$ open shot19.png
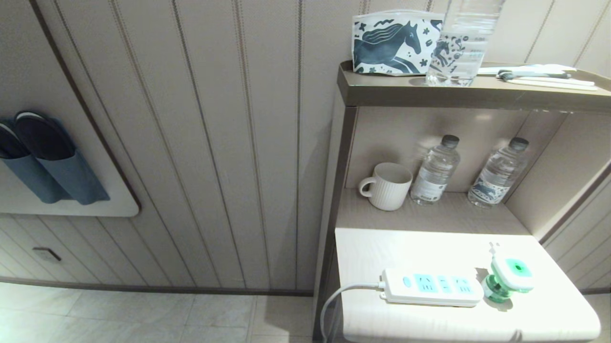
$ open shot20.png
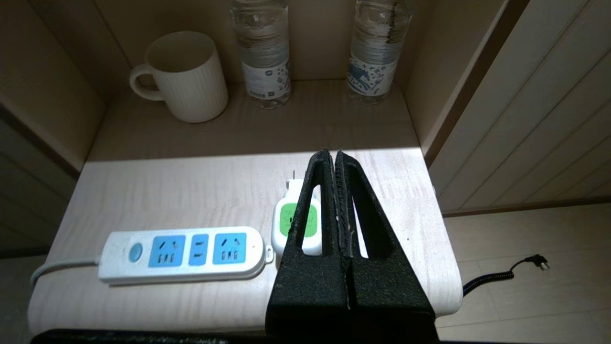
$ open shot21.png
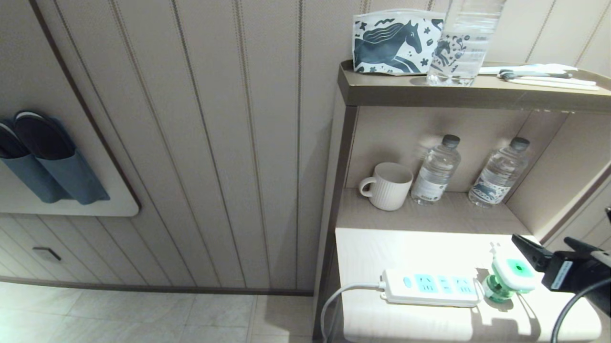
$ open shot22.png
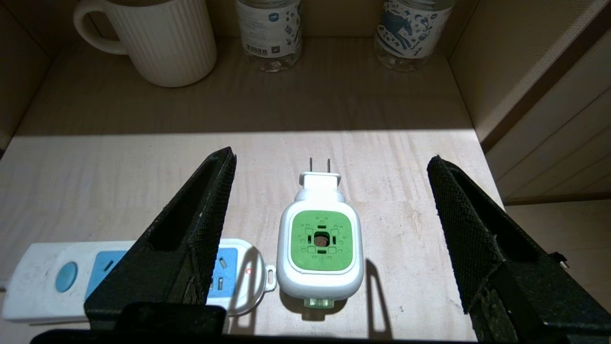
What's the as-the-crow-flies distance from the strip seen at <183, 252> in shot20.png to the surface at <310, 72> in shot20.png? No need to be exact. 334mm
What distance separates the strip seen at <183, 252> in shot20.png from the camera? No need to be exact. 335mm
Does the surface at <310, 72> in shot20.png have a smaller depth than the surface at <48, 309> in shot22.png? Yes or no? No
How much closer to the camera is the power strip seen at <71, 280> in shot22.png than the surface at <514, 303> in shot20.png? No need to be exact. 815mm
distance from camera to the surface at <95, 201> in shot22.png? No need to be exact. 278mm
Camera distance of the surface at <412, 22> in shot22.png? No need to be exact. 310mm
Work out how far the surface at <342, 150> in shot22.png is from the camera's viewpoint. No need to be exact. 312mm
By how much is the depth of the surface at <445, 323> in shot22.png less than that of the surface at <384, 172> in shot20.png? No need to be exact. 182mm
